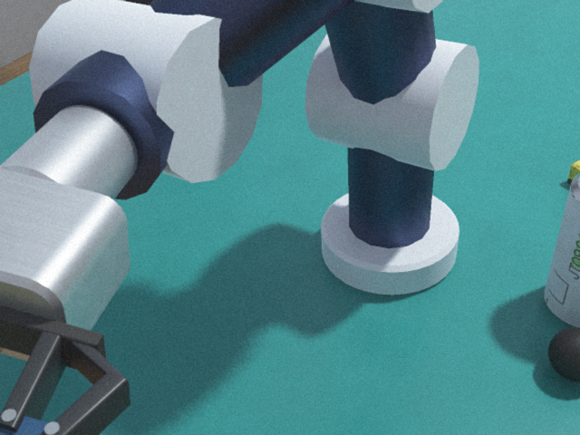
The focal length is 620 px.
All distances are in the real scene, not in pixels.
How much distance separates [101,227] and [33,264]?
0.108ft

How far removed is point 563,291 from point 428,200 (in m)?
0.129

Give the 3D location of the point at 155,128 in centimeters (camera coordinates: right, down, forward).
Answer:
(-7.0, -4.7, 32.4)

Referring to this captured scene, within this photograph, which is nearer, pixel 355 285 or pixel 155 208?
pixel 355 285

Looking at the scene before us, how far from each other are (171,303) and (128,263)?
28.6 cm

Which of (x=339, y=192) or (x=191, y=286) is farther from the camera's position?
(x=339, y=192)

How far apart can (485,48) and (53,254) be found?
0.843m

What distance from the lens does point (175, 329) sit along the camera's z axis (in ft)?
1.766

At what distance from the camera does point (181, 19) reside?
13.53 inches

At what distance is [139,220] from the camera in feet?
2.180

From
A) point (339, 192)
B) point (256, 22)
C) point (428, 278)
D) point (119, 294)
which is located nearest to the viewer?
point (256, 22)

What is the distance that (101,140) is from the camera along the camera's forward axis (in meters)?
0.305

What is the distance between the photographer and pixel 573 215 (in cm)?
45.8

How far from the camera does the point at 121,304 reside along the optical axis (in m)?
0.567

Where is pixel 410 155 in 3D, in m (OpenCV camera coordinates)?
(0.090, -0.046, 0.463)

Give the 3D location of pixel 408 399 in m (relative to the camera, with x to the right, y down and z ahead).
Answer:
(0.089, 0.136, 0.466)

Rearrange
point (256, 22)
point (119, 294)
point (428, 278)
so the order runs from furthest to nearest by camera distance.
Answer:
point (119, 294), point (428, 278), point (256, 22)

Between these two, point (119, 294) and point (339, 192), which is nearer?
point (119, 294)

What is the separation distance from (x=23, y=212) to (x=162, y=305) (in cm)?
32.2

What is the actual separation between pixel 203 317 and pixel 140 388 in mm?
84

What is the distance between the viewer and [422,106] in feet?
1.427

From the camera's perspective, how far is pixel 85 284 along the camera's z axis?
24.4 centimetres

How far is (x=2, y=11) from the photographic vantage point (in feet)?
8.467
